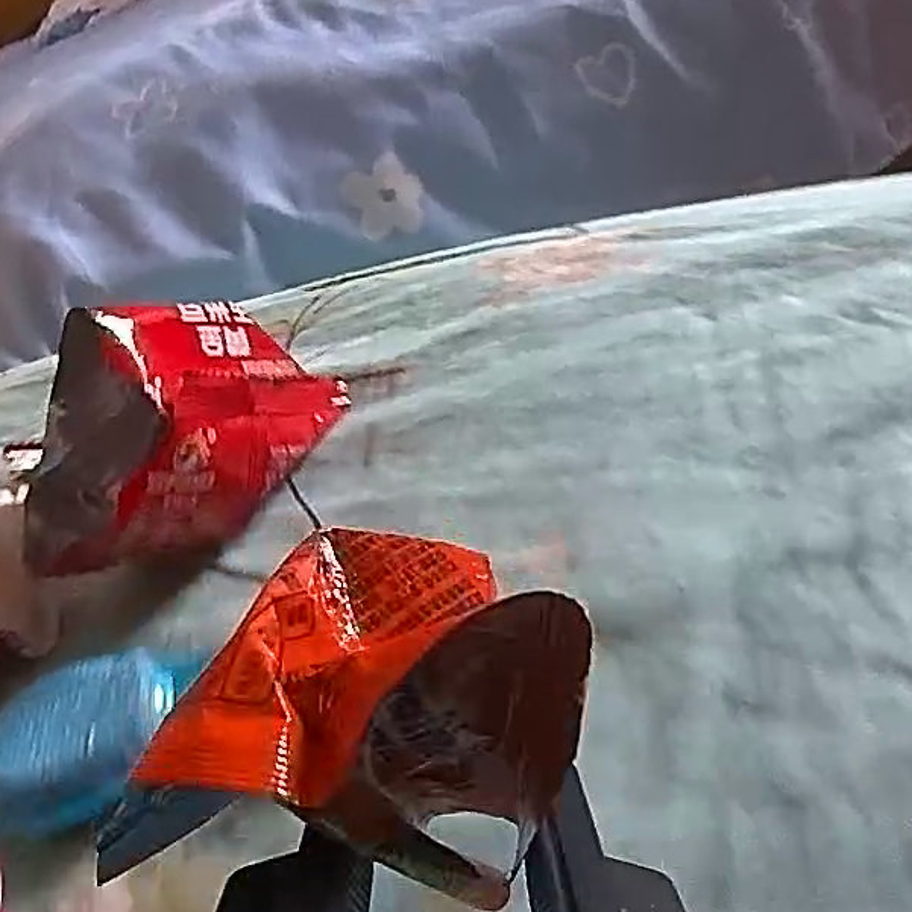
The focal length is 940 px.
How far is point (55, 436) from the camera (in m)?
0.200
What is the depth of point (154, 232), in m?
0.415
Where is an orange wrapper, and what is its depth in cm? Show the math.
Position in the image: (372, 694)
Endpoints: (181, 700), (578, 732)
Span in pixels = √((578 - 181)² + (732 - 700)²) = 398 px
True span ≈ 4.4 cm
Distance = focal length × true span / span in pixels = 940 × 4.4 / 398 = 10.4 cm
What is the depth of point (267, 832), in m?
0.168
